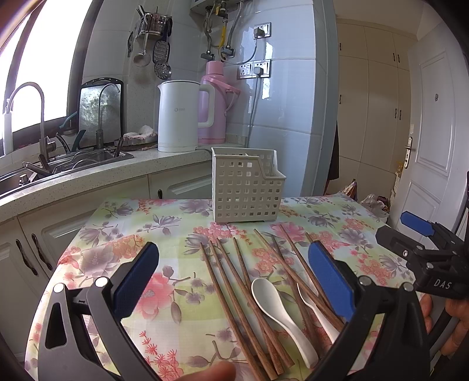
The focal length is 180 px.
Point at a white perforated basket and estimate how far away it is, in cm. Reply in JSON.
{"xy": [245, 188], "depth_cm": 35.5}
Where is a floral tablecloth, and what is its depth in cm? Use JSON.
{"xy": [117, 234], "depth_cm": 30.4}
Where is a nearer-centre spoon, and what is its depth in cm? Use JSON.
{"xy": [278, 308], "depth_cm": 19.2}
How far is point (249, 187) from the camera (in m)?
0.356
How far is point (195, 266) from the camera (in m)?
0.266
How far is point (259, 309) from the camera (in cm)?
19.1
